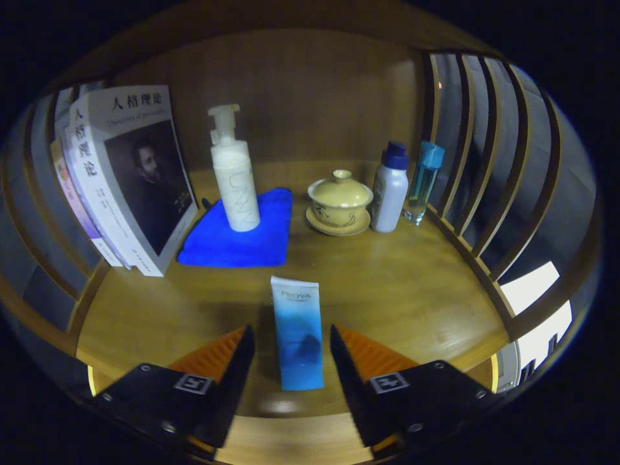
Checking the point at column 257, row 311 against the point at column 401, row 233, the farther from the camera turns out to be the point at column 401, row 233.
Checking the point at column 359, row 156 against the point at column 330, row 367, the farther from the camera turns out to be the point at column 359, row 156.
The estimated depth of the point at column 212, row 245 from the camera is 230 mm.
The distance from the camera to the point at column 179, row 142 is 253 mm.
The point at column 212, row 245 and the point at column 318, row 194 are 147 mm apart.
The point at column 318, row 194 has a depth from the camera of 255 mm.
